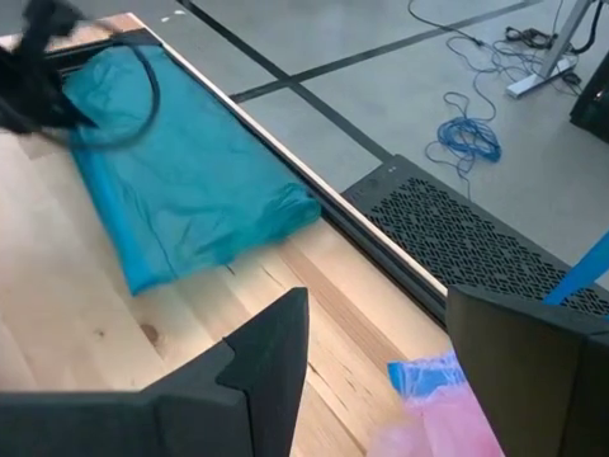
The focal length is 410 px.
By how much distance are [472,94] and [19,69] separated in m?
2.294

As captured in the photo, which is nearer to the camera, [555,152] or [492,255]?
[492,255]

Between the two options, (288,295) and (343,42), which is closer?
(288,295)

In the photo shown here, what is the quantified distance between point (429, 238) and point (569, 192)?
1.410 m

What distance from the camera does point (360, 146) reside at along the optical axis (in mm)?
1858

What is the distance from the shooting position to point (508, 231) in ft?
2.543

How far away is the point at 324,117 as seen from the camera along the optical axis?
1976mm

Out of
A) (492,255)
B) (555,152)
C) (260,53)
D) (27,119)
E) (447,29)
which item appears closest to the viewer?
(27,119)

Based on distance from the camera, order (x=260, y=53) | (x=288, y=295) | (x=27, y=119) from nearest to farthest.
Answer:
(x=288, y=295), (x=27, y=119), (x=260, y=53)

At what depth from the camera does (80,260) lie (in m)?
0.438

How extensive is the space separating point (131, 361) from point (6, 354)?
104 millimetres

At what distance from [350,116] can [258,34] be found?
88.3cm

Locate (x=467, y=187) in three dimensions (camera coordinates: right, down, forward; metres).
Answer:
(0.710, -0.180, 1.737)

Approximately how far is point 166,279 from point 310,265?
5.80 inches

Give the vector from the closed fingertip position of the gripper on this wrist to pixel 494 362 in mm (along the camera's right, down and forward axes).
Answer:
(16, 6, -33)

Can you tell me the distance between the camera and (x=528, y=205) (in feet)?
5.546

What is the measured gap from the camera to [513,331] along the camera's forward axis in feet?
0.235

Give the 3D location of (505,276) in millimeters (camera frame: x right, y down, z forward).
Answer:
(359, 85, 705)

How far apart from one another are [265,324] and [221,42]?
2554 millimetres

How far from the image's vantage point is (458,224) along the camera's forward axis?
2.551 feet

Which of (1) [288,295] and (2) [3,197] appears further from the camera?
(2) [3,197]

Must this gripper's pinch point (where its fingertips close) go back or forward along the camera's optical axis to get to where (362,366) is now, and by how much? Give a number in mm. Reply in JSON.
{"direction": "forward", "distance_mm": 276}

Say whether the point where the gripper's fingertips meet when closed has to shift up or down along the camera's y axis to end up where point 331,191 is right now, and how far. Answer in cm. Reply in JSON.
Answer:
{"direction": "up", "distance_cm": 6.6}

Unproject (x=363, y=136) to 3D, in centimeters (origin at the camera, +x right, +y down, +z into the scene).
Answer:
(27.9, -43.0, 191.0)

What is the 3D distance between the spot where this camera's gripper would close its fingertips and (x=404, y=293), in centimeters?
34.6

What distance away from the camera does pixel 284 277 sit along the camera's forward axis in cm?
44.2

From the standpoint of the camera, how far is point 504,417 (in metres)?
0.071
